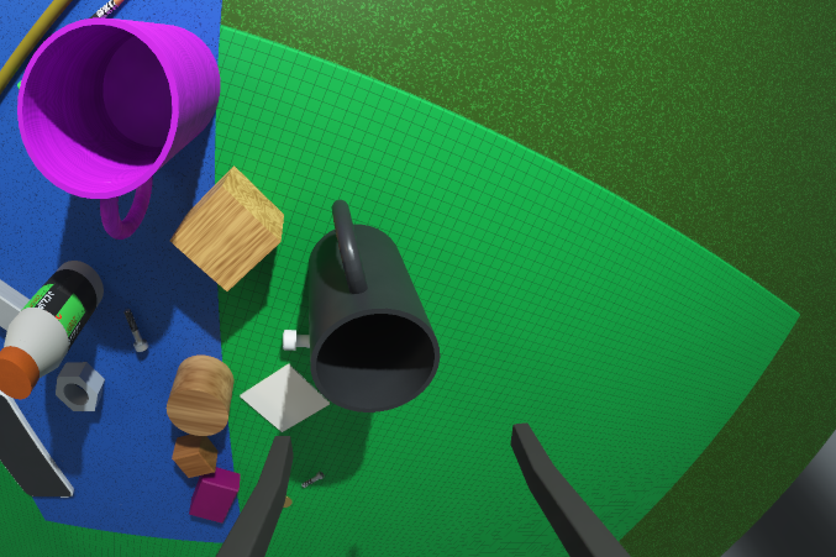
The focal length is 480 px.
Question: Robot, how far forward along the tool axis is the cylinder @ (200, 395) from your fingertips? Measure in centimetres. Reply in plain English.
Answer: The fingertips would draw level with the cylinder @ (200, 395) after a forward move of 14.3 centimetres.

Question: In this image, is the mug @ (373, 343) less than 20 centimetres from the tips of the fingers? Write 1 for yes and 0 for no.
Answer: 1

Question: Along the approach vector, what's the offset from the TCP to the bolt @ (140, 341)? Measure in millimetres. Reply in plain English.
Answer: To be level with the bolt @ (140, 341), the gripper must still advance 168 millimetres.

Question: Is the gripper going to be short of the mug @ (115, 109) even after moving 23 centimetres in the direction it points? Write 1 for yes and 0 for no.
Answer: 0

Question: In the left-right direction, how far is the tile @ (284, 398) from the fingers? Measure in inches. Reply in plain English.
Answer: To line the gripper up with the tile @ (284, 398), it needs to move 3.3 inches to the left.

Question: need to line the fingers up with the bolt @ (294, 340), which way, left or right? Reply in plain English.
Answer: The lateral correction needed for the bolt @ (294, 340) is to the left.

